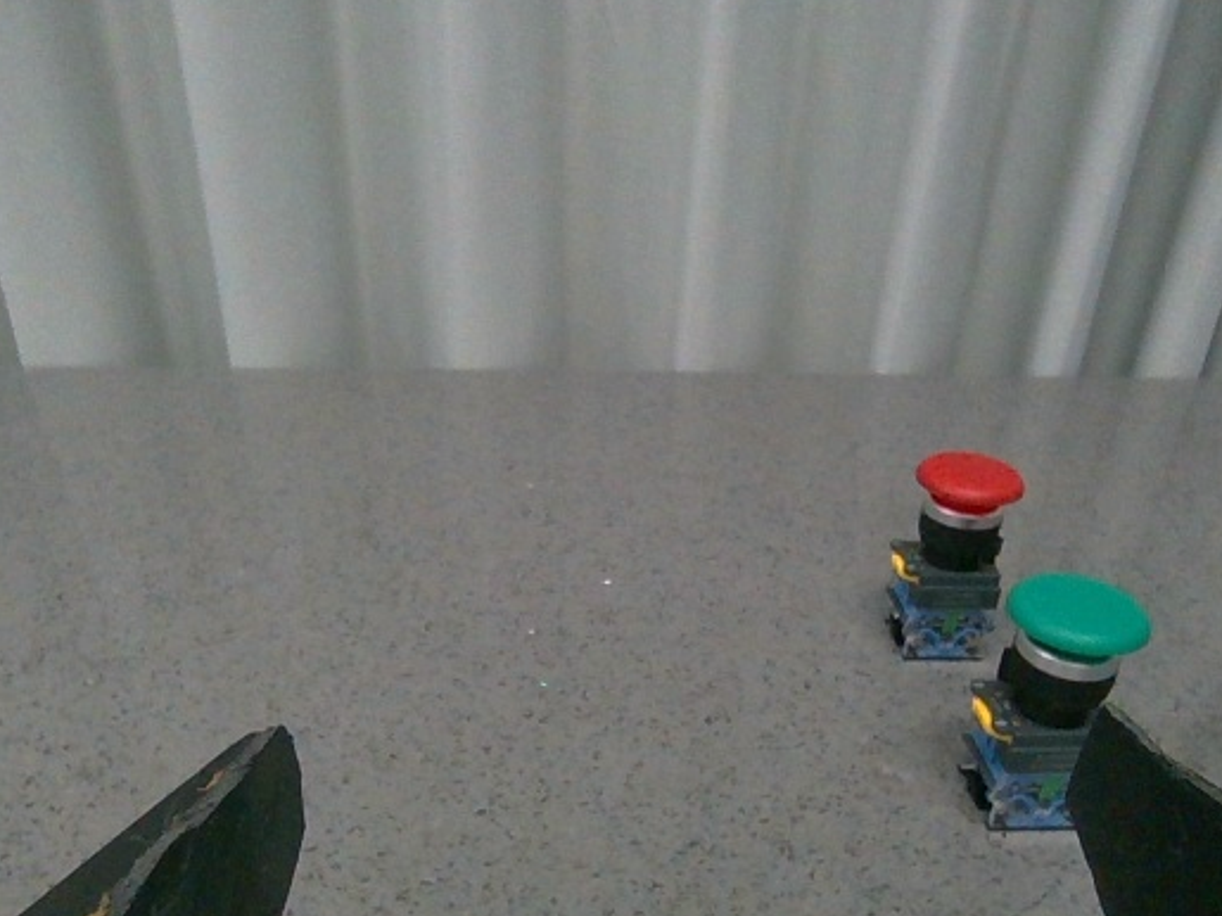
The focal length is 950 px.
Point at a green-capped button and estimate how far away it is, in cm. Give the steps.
Position in the image: (1085, 618)
Opposite edges: (1012, 616), (1147, 616)
Apparent size = 1147 − 1012 = 135 px
Real size ≈ 3.6 cm
Depth = focal length × real size ÷ apparent size = 950 × 3.6 ÷ 135 = 25.3 cm
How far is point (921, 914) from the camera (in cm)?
26.5
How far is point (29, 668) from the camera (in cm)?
36.5
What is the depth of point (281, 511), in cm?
48.4
